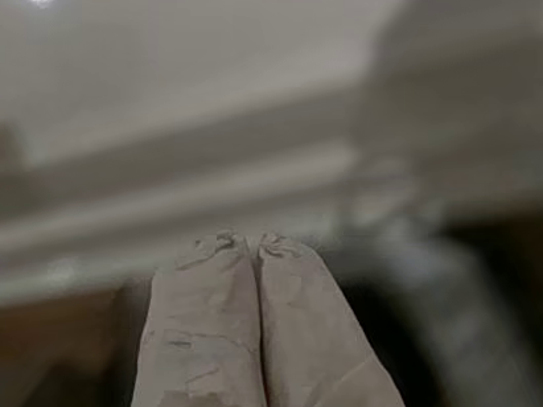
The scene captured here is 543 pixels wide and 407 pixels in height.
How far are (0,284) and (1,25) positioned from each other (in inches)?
9.53

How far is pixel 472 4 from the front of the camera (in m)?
0.625

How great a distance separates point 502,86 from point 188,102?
239 millimetres

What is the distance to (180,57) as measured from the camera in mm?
689

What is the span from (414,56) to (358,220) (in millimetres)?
196

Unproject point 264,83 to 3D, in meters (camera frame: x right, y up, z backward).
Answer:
(-0.008, 0.091, -0.681)

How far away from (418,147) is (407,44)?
11.1 centimetres

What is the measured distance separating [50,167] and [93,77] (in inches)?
3.78

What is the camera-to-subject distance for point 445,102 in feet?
2.106

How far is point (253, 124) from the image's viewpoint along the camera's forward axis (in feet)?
2.286

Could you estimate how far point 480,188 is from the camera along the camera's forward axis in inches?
19.00

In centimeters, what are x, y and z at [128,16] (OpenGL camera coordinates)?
(-11.5, 14.6, -68.5)

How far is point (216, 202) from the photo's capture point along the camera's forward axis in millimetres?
591

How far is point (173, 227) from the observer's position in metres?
0.568

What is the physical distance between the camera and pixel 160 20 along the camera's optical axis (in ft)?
2.233

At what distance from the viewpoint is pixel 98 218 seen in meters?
0.655

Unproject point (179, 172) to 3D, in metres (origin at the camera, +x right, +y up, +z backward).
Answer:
(-0.077, 0.024, -0.696)
